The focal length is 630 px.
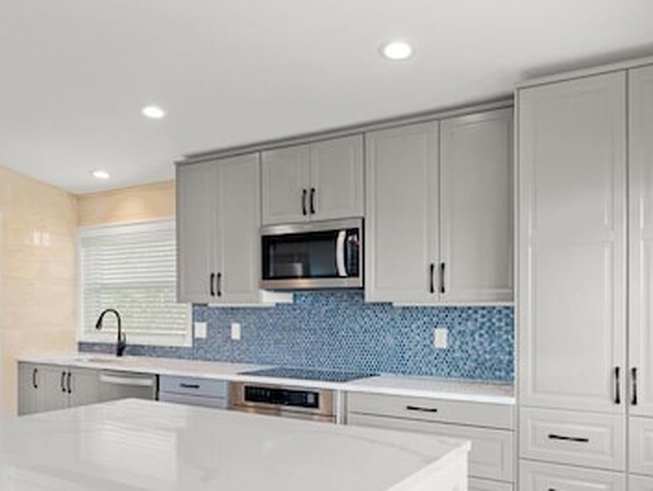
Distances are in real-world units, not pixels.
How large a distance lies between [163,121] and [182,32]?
3.55ft

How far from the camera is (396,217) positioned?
3.67 m

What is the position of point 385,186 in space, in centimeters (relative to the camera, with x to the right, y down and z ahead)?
(33, -33, 371)

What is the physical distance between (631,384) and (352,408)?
1.36 meters

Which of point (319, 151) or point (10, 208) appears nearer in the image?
point (319, 151)

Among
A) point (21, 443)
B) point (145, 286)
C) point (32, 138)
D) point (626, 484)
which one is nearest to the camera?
point (21, 443)

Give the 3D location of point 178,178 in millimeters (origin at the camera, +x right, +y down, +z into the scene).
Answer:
(-1084, -479, 4597)

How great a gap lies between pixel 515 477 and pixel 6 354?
13.1 ft

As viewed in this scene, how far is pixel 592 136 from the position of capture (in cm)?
299

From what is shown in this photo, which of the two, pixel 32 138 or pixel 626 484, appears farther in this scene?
pixel 32 138

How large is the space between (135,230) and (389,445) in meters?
3.91

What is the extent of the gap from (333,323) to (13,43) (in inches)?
97.2

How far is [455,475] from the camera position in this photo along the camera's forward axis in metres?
1.90

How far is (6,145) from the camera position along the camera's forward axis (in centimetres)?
456

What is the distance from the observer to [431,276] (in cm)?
354

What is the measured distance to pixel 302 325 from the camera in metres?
4.37

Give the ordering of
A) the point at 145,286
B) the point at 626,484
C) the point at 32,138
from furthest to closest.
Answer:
the point at 145,286 > the point at 32,138 > the point at 626,484

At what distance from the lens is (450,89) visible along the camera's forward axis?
3.36m

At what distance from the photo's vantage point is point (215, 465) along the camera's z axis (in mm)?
1596

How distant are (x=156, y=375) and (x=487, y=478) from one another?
2240mm

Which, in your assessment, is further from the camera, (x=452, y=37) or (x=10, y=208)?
(x=10, y=208)

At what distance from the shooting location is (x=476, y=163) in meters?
3.46

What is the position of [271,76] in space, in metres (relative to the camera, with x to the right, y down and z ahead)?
(-0.29, -0.86, 3.34)
